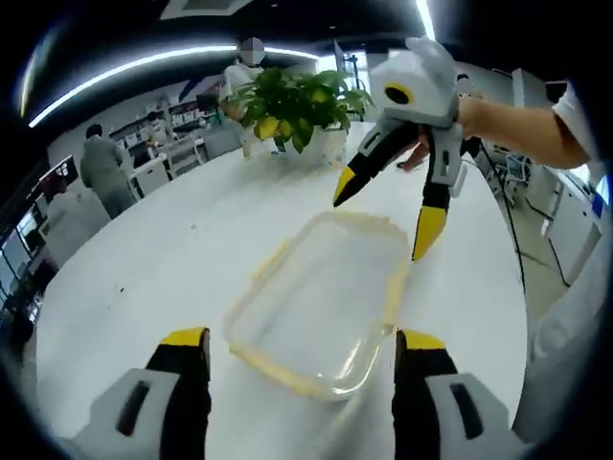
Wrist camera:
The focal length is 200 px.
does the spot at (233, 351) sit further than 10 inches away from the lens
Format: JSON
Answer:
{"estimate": false}
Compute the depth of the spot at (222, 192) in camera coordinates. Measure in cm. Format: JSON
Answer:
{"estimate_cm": 51.4}
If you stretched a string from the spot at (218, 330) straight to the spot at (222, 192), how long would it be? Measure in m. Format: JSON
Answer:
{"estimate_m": 0.411}
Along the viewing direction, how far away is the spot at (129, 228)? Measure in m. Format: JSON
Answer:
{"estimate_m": 0.461}
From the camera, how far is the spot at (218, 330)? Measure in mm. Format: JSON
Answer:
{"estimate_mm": 196}
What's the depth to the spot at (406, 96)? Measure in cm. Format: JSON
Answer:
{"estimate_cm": 11.9}
